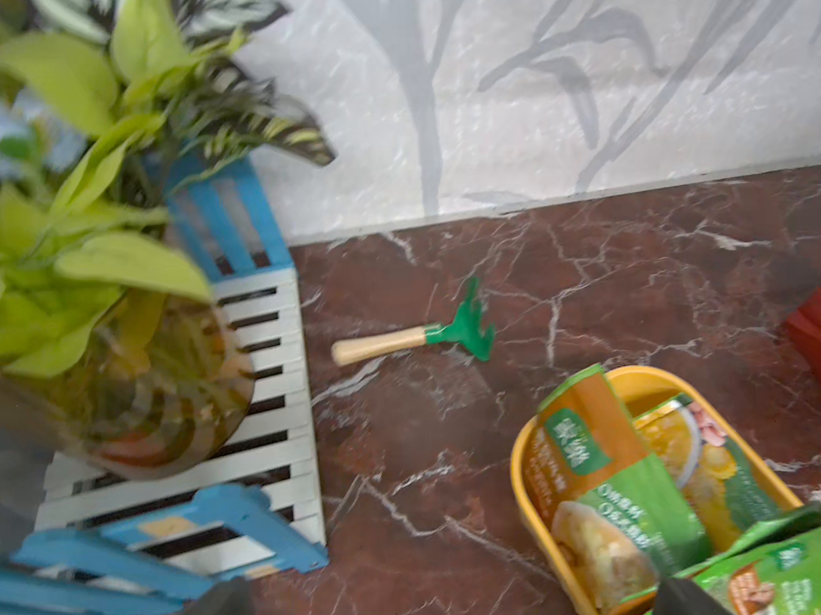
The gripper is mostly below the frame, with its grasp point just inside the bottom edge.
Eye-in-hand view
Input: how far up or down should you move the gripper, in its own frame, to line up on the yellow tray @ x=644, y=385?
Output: 85 millimeters down.
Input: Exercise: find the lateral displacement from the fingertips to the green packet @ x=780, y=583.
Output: 181 millimeters to the right.
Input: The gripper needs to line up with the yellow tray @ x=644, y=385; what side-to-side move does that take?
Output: 158 millimeters to the right.
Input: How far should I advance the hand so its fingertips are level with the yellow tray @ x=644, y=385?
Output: 237 millimeters.
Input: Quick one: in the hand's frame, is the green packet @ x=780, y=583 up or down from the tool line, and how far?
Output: 120 millimeters down.
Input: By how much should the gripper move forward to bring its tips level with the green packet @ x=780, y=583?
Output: 94 millimeters.
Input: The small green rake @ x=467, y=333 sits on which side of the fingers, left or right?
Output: Right.
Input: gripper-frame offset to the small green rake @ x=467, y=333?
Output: 18 millimeters to the right, 83 millimeters down, 333 millimeters forward.
